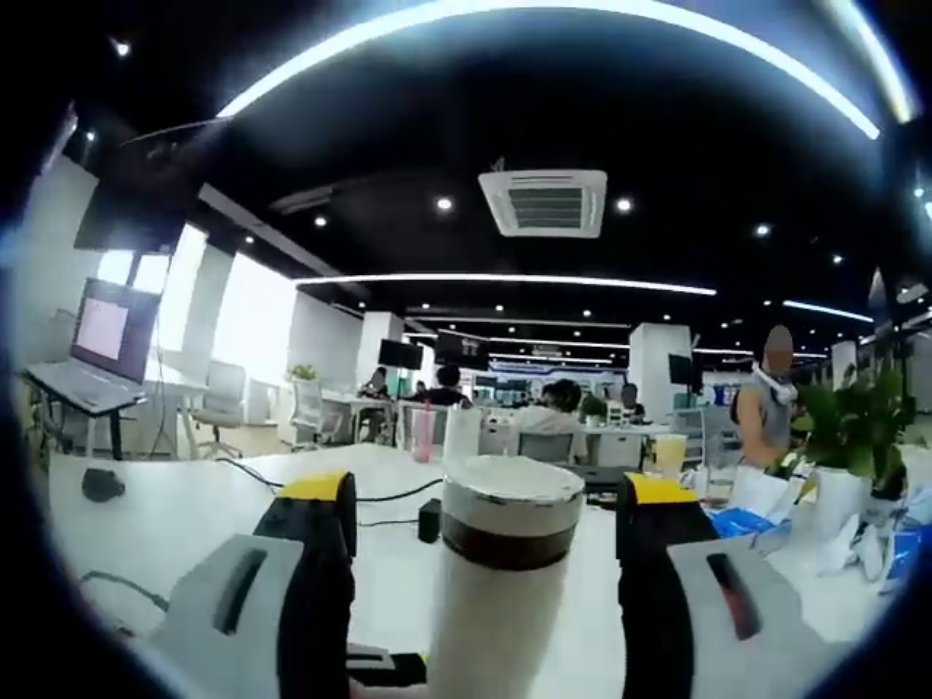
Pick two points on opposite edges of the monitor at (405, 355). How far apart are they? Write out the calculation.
True size ≈ 53.7 cm
Opposite edges: (381, 352), (421, 358)
Apparent size = √((421 − 381)² + (358 − 352)²) = 40 px
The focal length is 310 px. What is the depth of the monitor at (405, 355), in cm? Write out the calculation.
Depth = focal length × true size ÷ apparent size = 310 × 53.7 ÷ 40 = 416.2 cm
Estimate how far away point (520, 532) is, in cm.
9.6
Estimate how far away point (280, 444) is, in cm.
272.0
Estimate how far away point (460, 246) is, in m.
3.77
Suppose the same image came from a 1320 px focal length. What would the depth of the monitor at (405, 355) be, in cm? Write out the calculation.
Depth = focal length × true size ÷ apparent size = 1320 × 53.7 ÷ 40 = 1772.1 cm
